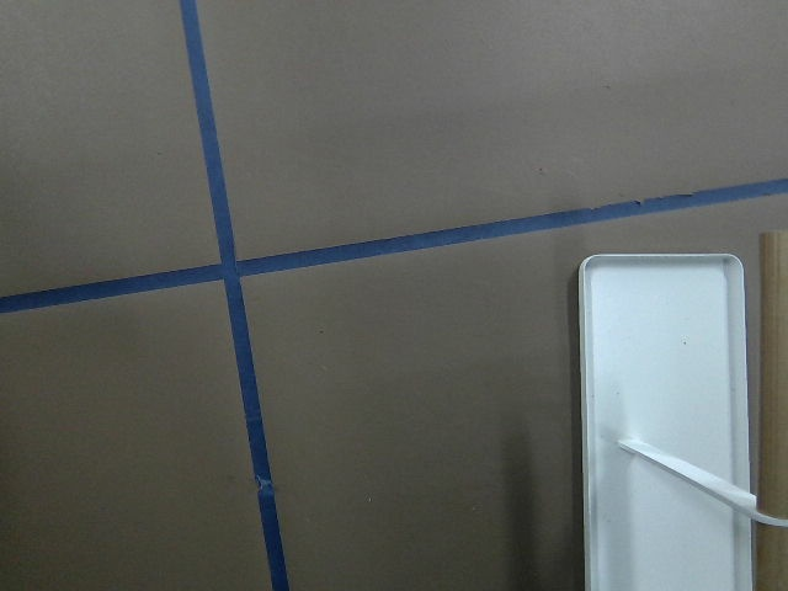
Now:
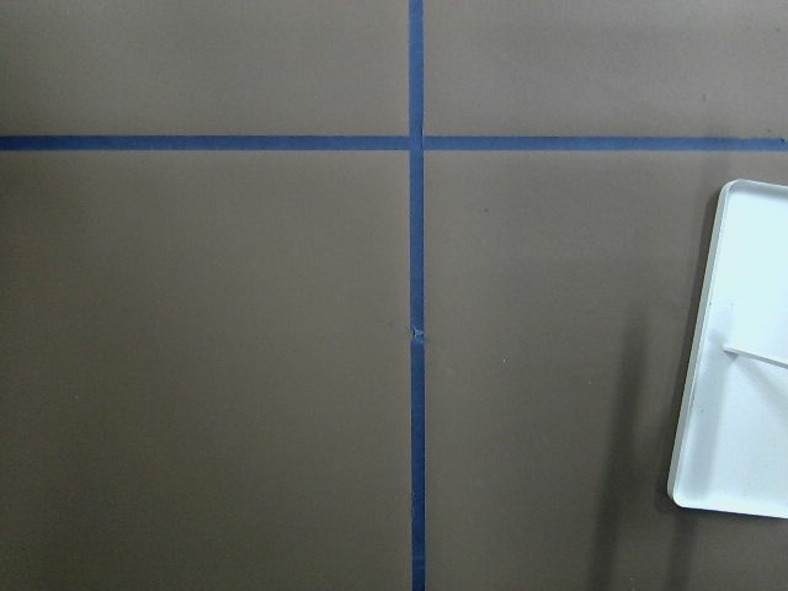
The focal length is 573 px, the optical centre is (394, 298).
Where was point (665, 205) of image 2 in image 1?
[521, 294]
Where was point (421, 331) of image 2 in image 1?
[268, 481]
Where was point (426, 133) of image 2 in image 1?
[240, 257]
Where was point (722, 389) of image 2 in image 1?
[627, 491]
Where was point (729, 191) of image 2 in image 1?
[587, 268]
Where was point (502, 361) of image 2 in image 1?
[368, 500]
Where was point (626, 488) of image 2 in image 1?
out of view
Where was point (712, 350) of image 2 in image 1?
[606, 448]
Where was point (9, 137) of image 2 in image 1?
out of view
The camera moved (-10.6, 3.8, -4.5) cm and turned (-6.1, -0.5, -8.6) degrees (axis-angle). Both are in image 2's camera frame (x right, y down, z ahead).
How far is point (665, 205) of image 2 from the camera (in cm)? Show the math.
Match in image 1: (521, 294)
Lens distortion: small
Corrected for the turn = (521, 294) rotated by (6.1, 0.5, 8.6) degrees = (531, 252)
Parallax in x = 531 - 665 = -134 px
Pixels from centre = 531 - 394 = 137 px
Depth = (focal length · move right - pixels from centre · move ahead) / parallax = (573 · (-10.6) - 137 · (-4.5)) / (-134) = (-6073.8 - (-616.5)) / (-134) = -5457.3 / (-134) = 40.7 cm
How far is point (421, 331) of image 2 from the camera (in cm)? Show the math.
Match in image 1: (268, 481)
Lens distortion: small
Corrected for the turn = (268, 481) rotated by (6.1, 0.5, 8.6) degrees = (256, 396)
Parallax in x = 256 - 421 = -165 px
Pixels from centre = 256 - 394 = -138 px
Depth = (focal length · move right - pixels from centre · move ahead) / parallax = (573 · (-10.6) - (-138) · (-4.5)) / (-165) = (-6073.8 - 621) / (-165) = -6694.8 / (-165) = 40.6 cm
